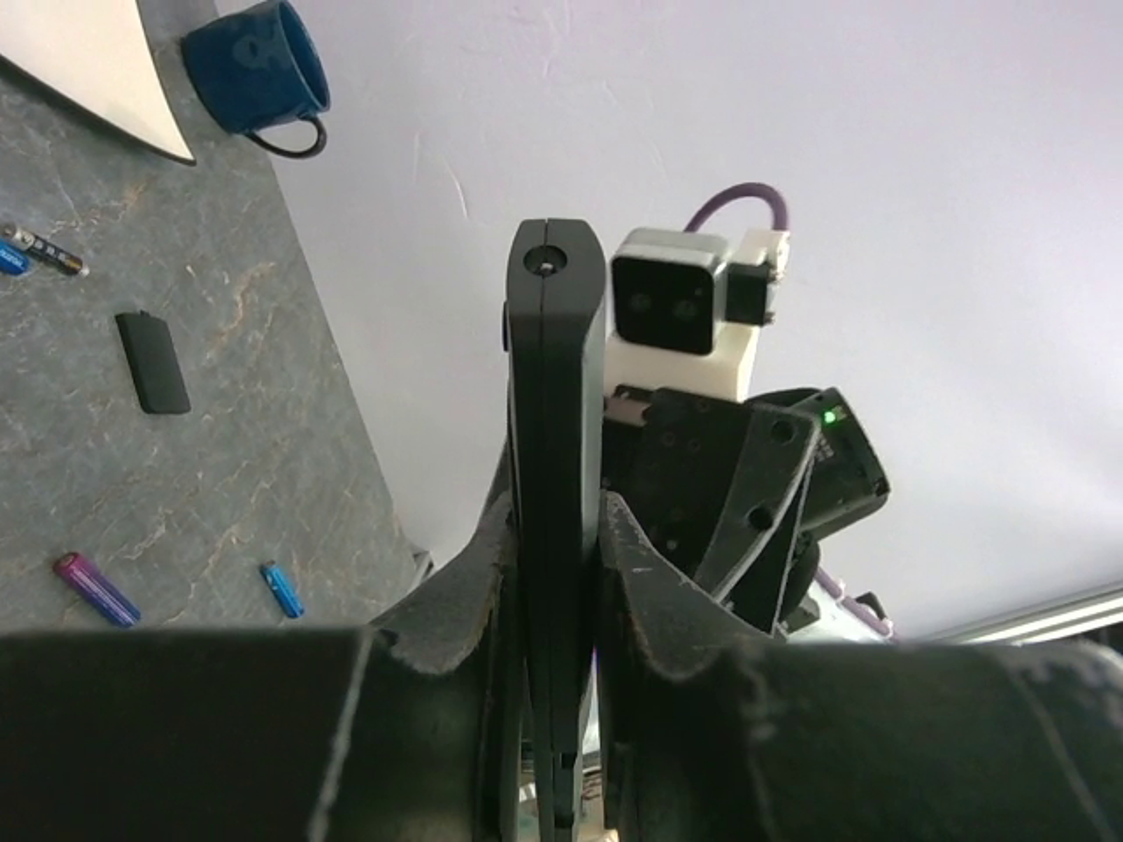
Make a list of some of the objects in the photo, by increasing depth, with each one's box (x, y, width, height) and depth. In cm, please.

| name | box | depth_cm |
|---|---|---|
| purple battery | [54, 553, 86, 75] | 28.5 |
| blue battery | [0, 240, 30, 35] | 29.8 |
| black and silver battery | [2, 225, 87, 52] | 31.1 |
| black rectangular case | [116, 310, 75, 104] | 38.1 |
| white curved plate | [0, 0, 195, 163] | 40.0 |
| blue battery | [260, 561, 44, 58] | 44.4 |
| blue mug | [181, 0, 149, 158] | 54.5 |

